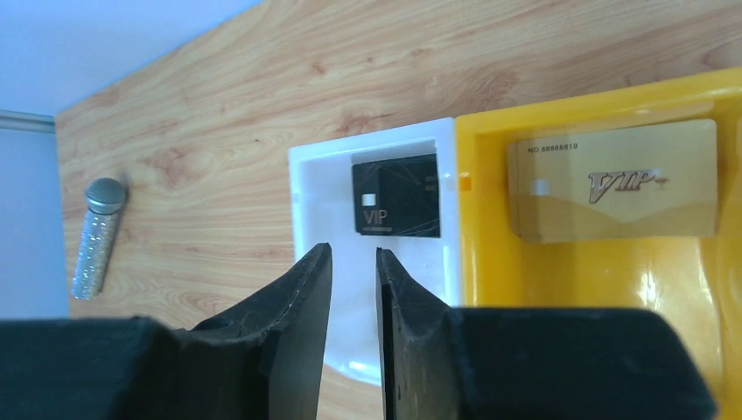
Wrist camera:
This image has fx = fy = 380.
the black credit card at [395, 183] approach depth from fingertips: 10.3 cm
the tan-gold credit card at [617, 183] forward separation from the fingertips along the tool axis: 4.8 cm
